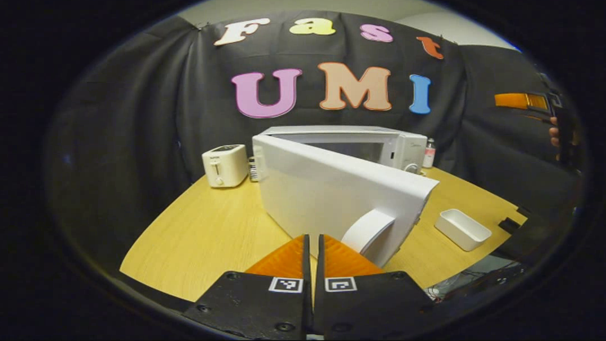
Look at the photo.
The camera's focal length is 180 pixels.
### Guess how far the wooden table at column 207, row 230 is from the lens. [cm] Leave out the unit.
38.0

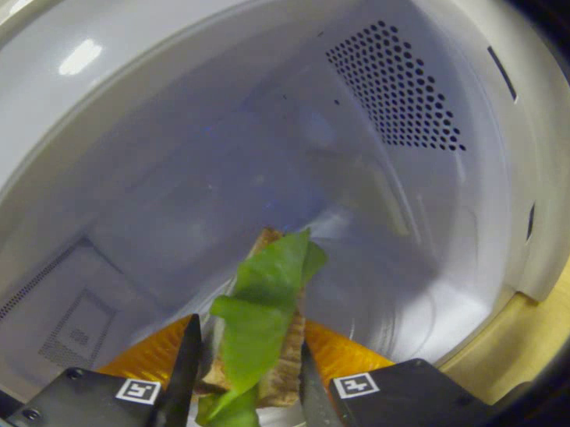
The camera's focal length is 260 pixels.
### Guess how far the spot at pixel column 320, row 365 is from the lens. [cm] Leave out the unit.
7.6

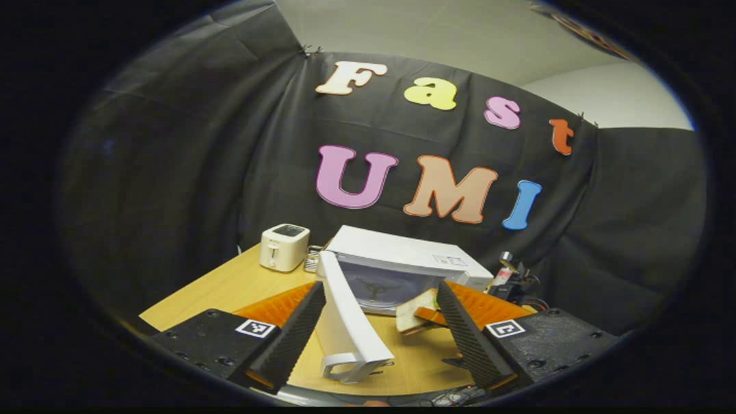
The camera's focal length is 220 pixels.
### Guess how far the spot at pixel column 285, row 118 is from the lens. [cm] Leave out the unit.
79.8

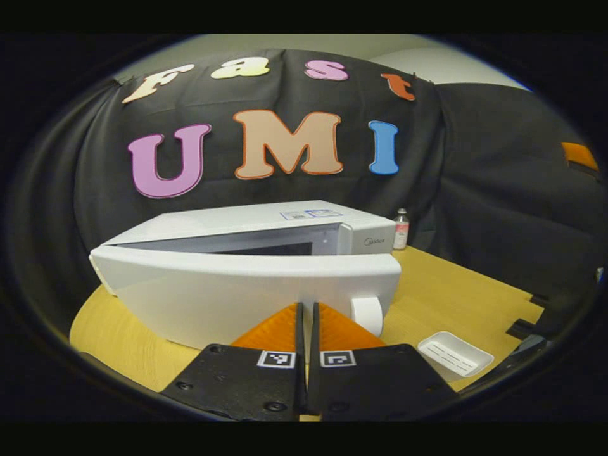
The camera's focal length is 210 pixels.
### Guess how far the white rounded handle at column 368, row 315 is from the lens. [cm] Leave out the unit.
13.7

